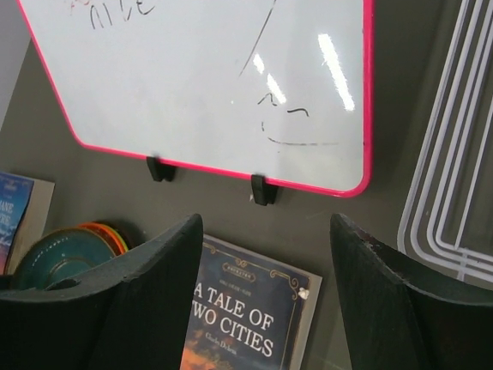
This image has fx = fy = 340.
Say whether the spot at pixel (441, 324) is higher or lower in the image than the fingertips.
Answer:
Lower.
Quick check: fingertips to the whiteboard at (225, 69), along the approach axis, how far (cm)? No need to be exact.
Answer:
17 cm.
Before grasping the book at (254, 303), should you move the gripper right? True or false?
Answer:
False.
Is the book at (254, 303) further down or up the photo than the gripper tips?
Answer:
Down.
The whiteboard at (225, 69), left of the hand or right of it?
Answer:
Left.
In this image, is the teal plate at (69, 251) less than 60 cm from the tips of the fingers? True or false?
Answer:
True.
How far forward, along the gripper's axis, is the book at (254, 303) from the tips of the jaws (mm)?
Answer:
25 mm.
